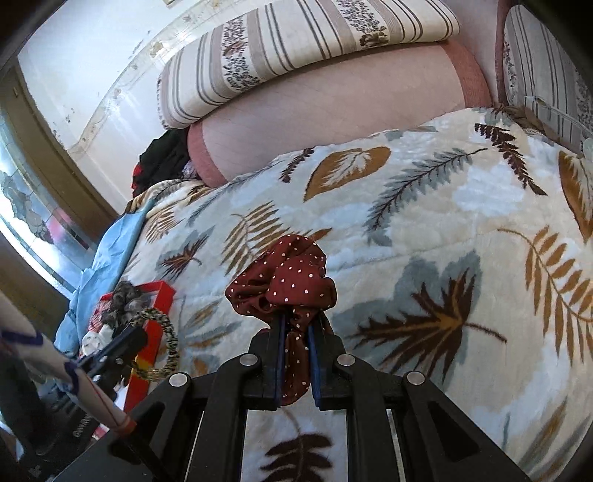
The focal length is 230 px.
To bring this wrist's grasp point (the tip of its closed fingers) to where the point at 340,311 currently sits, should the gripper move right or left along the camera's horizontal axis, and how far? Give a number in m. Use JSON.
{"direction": "right", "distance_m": 0.042}

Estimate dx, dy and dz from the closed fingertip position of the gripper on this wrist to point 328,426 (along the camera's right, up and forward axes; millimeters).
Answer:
(26, -91, 5)

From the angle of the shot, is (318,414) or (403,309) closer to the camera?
(318,414)

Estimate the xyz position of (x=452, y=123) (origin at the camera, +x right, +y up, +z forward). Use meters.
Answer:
(0.302, 0.251, 0.296)

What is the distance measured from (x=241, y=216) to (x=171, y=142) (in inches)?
21.34

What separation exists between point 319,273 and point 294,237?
1.14 inches

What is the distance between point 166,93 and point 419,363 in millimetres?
710

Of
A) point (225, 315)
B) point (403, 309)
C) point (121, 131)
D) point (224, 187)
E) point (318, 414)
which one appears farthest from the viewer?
point (121, 131)

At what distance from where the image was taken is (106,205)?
0.97m

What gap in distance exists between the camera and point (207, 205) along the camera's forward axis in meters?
0.47

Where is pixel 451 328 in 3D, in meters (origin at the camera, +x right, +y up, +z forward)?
(0.126, -0.058, 0.141)

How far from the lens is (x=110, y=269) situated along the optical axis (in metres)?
0.52

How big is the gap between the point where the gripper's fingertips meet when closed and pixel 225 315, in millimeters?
149

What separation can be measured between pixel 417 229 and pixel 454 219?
45 mm

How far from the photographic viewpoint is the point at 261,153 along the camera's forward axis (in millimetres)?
497

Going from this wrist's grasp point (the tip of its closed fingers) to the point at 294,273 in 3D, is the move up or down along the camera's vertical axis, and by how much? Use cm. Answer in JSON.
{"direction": "up", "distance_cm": 2.8}

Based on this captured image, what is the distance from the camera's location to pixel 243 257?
30.2 cm

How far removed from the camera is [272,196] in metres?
0.37

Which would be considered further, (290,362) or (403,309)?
(403,309)

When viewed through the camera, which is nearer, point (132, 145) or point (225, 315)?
point (225, 315)

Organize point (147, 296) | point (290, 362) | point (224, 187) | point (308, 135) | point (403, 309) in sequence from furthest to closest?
1. point (224, 187)
2. point (308, 135)
3. point (147, 296)
4. point (403, 309)
5. point (290, 362)

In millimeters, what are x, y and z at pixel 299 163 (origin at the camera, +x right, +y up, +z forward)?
(13, 180, 418)

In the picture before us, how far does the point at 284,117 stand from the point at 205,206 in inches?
10.44

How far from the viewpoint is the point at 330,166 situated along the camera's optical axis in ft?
1.15

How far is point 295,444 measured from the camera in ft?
0.43

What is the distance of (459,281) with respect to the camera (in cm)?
15.8

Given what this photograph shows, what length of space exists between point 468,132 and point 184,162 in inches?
29.73
